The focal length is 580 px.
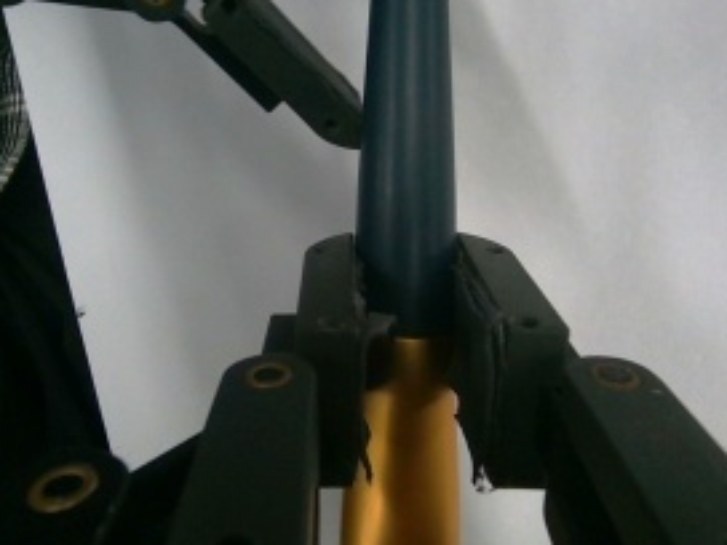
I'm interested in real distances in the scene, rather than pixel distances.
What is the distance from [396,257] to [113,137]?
15.1cm

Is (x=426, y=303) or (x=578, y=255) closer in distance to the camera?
(x=426, y=303)

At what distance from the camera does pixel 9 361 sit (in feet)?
0.688

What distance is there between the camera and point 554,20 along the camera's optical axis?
17.6 cm

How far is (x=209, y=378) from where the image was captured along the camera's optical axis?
0.610ft

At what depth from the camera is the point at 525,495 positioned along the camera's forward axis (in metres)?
0.166

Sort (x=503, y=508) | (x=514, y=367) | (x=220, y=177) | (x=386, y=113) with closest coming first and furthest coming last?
(x=514, y=367)
(x=386, y=113)
(x=503, y=508)
(x=220, y=177)

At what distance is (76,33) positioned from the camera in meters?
0.205

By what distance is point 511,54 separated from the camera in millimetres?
177

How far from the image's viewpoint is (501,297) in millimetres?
77

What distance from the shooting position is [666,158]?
0.167 metres

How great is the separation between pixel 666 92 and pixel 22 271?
238mm

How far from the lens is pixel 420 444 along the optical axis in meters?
0.087

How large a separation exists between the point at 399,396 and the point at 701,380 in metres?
0.115

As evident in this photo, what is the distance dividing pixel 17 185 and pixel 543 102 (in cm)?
22.1

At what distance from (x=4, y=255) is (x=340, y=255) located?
0.652 feet

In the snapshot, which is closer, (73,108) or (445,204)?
(445,204)

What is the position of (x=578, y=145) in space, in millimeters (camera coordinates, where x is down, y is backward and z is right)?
(-38, -172, 63)

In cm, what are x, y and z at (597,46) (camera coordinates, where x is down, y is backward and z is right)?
(-6.8, -17.3, 7.0)

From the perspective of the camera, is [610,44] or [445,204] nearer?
[445,204]

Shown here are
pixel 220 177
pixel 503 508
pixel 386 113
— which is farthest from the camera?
pixel 220 177

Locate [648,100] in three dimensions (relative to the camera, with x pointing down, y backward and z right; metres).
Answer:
(-0.050, -0.170, 0.083)
